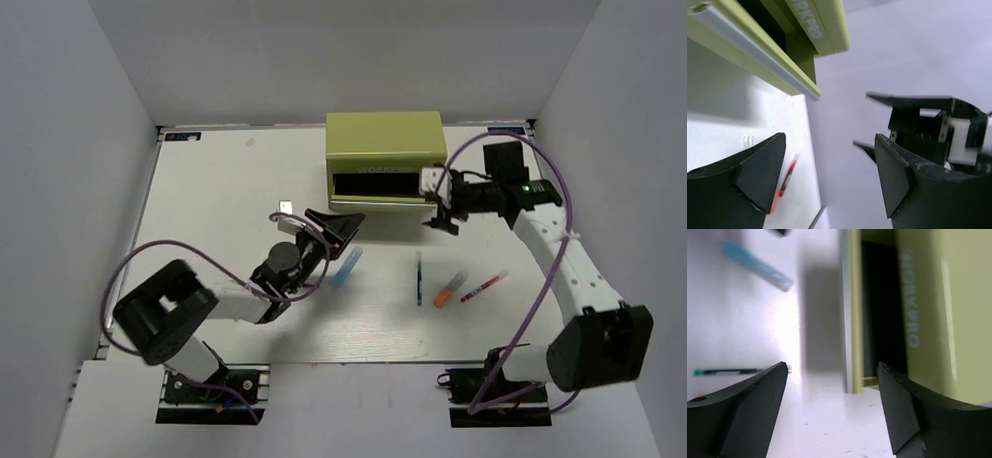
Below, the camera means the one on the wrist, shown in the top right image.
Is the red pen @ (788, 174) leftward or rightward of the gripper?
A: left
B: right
A
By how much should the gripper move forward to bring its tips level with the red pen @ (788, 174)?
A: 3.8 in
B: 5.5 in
A
